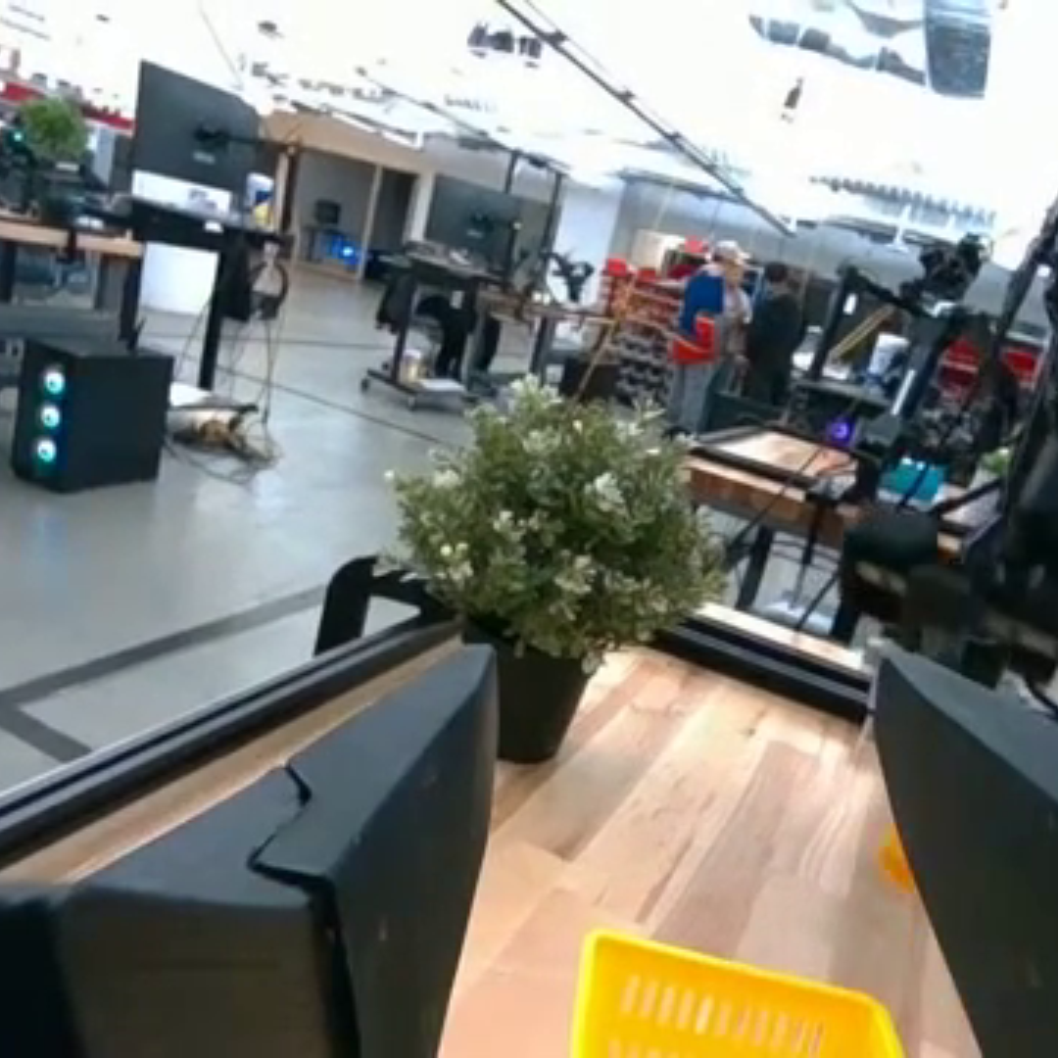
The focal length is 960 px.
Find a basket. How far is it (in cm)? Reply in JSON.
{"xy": [671, 1000], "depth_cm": 34.2}
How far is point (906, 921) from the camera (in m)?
0.51
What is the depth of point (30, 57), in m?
3.81
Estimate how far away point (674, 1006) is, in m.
0.34
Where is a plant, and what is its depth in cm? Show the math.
Position in the image: (559, 545)
Edges: (471, 419), (647, 635)
Apparent span = sqrt((647 - 471)**2 + (635 - 419)**2) = 279 px
Physical span ~ 15.6 cm
Depth = focal length * physical span / apparent span = 960 * 15.6 / 279 = 53.7 cm
